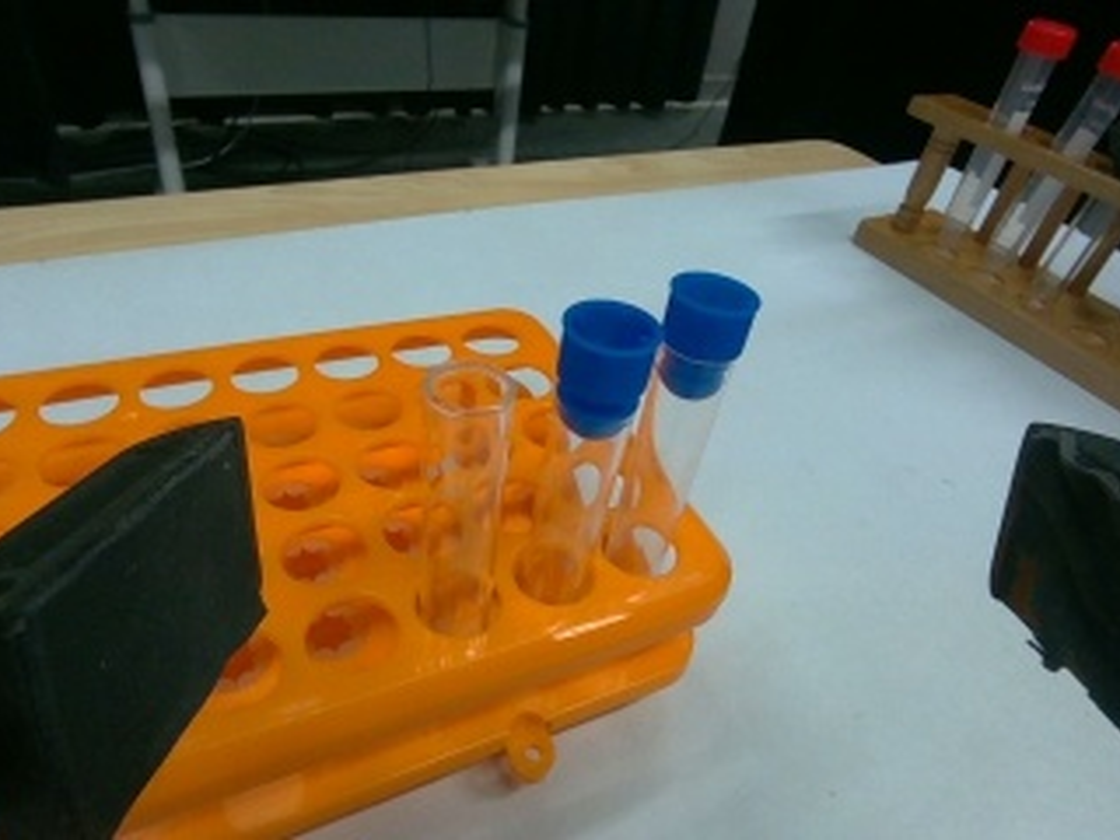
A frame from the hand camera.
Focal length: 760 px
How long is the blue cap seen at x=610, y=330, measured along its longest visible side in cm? 2.2 cm
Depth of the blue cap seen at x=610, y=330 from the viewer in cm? 12.6 cm
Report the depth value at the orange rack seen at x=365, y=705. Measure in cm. 14.3 cm
